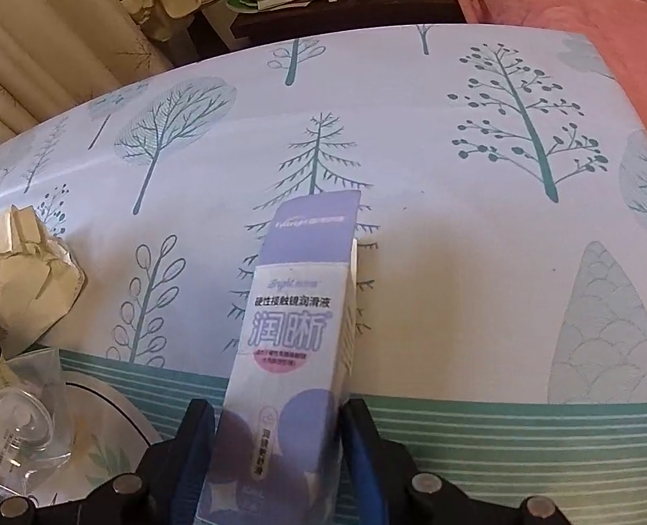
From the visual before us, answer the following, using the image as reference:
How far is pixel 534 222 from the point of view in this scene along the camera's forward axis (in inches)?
6.47

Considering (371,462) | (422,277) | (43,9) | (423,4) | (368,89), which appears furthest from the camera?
(423,4)

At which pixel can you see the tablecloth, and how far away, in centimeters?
[481,208], 17.4 centimeters

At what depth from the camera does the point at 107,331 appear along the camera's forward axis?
0.630 ft

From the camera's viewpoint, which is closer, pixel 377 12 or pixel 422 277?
pixel 422 277

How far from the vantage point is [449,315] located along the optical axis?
155 millimetres

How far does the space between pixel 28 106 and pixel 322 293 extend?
63.6 centimetres

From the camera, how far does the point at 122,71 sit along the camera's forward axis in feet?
1.992

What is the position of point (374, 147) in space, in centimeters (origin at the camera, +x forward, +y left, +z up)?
(20.6, -2.8, 6.2)

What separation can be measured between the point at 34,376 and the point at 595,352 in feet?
0.844

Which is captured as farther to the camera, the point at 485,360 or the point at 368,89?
the point at 368,89

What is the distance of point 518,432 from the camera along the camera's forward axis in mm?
126

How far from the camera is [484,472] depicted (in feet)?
0.402

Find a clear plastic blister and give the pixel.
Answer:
[20, 419]

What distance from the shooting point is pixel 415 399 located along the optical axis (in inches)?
5.60

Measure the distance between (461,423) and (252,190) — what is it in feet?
0.511

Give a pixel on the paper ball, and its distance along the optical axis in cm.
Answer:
[14,278], 17.2 cm

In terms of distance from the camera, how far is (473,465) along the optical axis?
125 mm

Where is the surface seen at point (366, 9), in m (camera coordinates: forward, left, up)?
(0.648, -0.096, 0.494)

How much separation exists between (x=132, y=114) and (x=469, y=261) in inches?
11.31
